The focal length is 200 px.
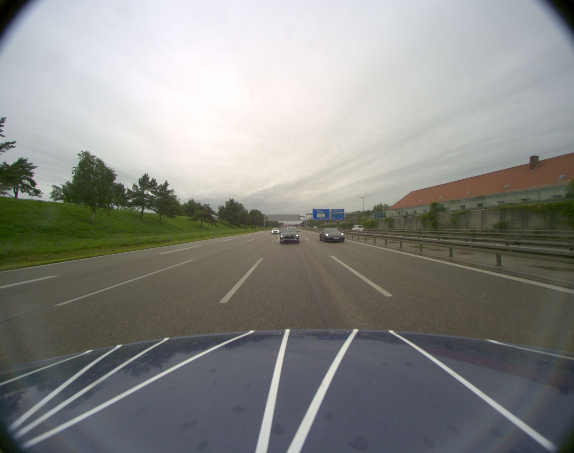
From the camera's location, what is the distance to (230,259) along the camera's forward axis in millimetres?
10838

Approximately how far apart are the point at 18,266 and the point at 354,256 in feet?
61.0

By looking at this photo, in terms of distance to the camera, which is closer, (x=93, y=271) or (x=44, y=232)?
(x=93, y=271)

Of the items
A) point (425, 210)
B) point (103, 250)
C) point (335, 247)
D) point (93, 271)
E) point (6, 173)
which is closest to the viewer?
point (93, 271)

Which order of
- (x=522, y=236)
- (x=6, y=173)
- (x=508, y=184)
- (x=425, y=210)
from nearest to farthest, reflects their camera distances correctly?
(x=6, y=173) → (x=522, y=236) → (x=508, y=184) → (x=425, y=210)

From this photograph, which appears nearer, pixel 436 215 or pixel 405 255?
pixel 405 255

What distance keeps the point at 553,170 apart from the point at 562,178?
2944mm

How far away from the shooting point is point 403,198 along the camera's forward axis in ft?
206

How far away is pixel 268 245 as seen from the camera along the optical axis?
18117 millimetres

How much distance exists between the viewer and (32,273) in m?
8.76

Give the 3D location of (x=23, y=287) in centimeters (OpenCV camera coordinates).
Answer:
(-838, 188, 639)

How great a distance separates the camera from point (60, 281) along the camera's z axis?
23.1ft

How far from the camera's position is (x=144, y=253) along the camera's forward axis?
14.9m

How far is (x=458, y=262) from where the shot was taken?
26.9 feet

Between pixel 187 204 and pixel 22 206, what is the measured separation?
56.5 metres

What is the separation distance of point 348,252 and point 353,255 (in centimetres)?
114

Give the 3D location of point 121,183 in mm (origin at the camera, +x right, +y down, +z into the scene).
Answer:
(-41776, -11278, 50582)

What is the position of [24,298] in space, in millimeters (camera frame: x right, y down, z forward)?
(-7002, 1836, 5346)

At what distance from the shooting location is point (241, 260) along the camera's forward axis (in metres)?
10.5

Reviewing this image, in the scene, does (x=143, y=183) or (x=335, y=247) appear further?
(x=143, y=183)

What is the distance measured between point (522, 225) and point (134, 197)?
57.6 metres

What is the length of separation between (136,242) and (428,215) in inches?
1894

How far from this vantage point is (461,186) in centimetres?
4399
